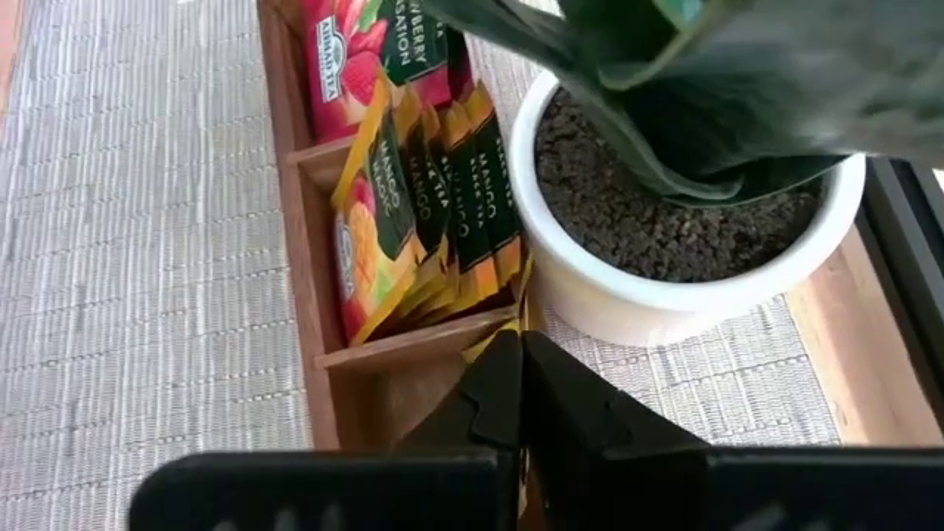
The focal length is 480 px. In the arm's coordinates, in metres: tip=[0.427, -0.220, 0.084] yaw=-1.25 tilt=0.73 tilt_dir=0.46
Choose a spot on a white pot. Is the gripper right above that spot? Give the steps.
White pot: pixel (627, 309)
Where the gripper would land: (533, 389)
Error right in the image ≈ 0.028 m
Error up in the image ≈ 0.014 m
Image right, in the arm's axes = (cos(yaw), sin(yaw)) = (cos(-1.25), sin(-1.25)) = (0.315, -0.949)
Image up, in the arm's axes = (-sin(yaw), cos(yaw)) = (0.949, 0.315)
Move = error right × image right + error up × image up = 0.028 × (0.315, -0.949) + 0.014 × (0.949, 0.315) = (0.022, -0.022) m
Target = tip + move = (0.427, -0.220) + (0.022, -0.022) = (0.449, -0.242) m
Length of the move = √(0.022² + (-0.022)²) = 0.031 m
Lined up (within 0.02 m)? 0.031 ≥ 0.02, so no
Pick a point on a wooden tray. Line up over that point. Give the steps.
Wooden tray: pixel (378, 384)
Where the gripper would land: (533, 389)
Error right in the image ≈ -0.059 m
Error up in the image ≈ 0.002 m
Image right, in the arm's axes = (cos(yaw), sin(yaw)) = (cos(-1.25), sin(-1.25)) = (0.315, -0.949)
Image up, in the arm's axes = (-sin(yaw), cos(yaw)) = (0.949, 0.315)
Move = error right × image right + error up × image up = -0.059 × (0.315, -0.949) + 0.002 × (0.949, 0.315) = (-0.017, 0.057) m
Target = tip + move = (0.427, -0.220) + (-0.017, 0.057) = (0.410, -0.163) m
Length of the move = √((-0.017)² + 0.057²) = 0.059 m
Lined up to begin with (within 0.02 m)? 0.059 ≥ 0.02, so no
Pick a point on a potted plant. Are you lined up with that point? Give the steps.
Potted plant: pixel (686, 160)
Where the gripper would land: (533, 389)
Error right in the image ≈ 0.034 m
Error up in the image ≈ 0.032 m
Image right, in the arm's axes = (cos(yaw), sin(yaw)) = (cos(-1.25), sin(-1.25)) = (0.315, -0.949)
Image up, in the arm's axes = (-sin(yaw), cos(yaw)) = (0.949, 0.315)
Move = error right × image right + error up × image up = 0.034 × (0.315, -0.949) + 0.032 × (0.949, 0.315) = (0.041, -0.022) m
Target = tip + move = (0.427, -0.220) + (0.041, -0.022) = (0.468, -0.242) m
Length of the move = √(0.041² + (-0.022)²) = 0.047 m
Lined up (within 0.02 m)? 0.047 ≥ 0.02, so no
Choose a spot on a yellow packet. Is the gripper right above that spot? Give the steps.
Yellow packet: pixel (503, 223)
Where the gripper would land: (533, 389)
Error right in the image ≈ -0.006 m
Error up in the image ≈ 0.041 m
Image right, in the arm's axes = (cos(yaw), sin(yaw)) = (cos(-1.25), sin(-1.25)) = (0.315, -0.949)
Image up, in the arm's axes = (-sin(yaw), cos(yaw)) = (0.949, 0.315)
Move = error right × image right + error up × image up = -0.006 × (0.315, -0.949) + 0.041 × (0.949, 0.315) = (0.037, 0.019) m
Target = tip + move = (0.427, -0.220) + (0.037, 0.019) = (0.464, -0.201) m
Length of the move = √(0.037² + 0.019²) = 0.042 m
Lined up (within 0.02 m)? 0.042 ≥ 0.02, so no
